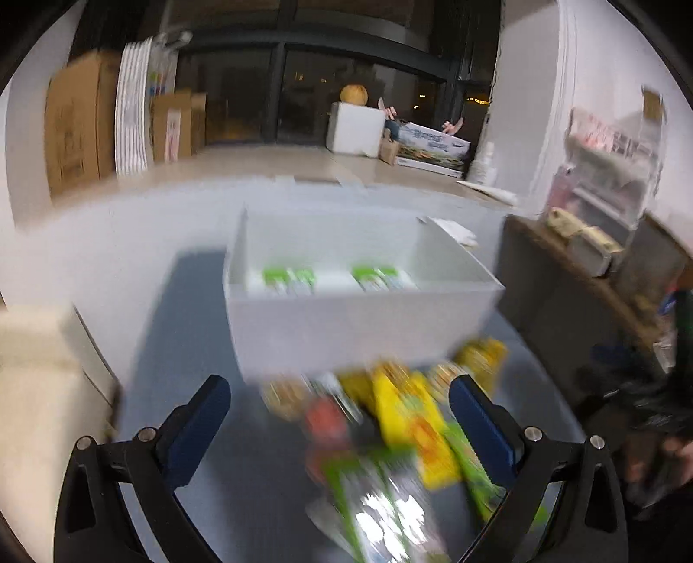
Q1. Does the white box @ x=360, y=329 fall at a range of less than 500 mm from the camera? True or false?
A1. true

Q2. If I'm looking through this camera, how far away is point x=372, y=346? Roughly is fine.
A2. 270 mm

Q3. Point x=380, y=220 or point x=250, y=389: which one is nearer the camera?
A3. point x=250, y=389

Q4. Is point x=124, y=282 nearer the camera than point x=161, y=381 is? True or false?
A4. false

